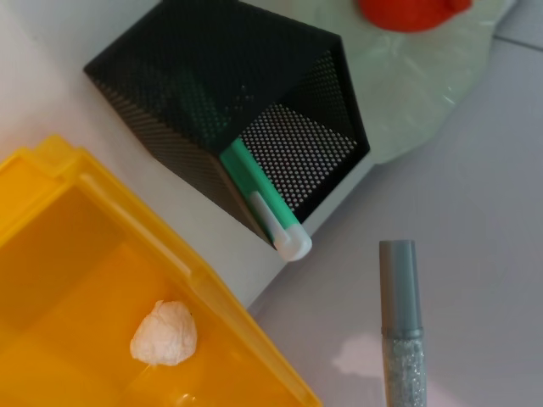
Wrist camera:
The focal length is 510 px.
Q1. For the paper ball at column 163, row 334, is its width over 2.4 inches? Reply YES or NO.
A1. NO.

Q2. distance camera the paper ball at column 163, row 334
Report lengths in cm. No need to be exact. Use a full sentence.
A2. The paper ball at column 163, row 334 lies at roughly 33 centimetres from the camera.

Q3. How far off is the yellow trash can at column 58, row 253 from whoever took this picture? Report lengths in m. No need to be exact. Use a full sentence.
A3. Measured from the camera, the yellow trash can at column 58, row 253 is 0.29 metres away.

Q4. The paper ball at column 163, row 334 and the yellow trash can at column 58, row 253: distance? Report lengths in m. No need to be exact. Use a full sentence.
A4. The paper ball at column 163, row 334 and the yellow trash can at column 58, row 253 sit about 0.09 metres from each other.

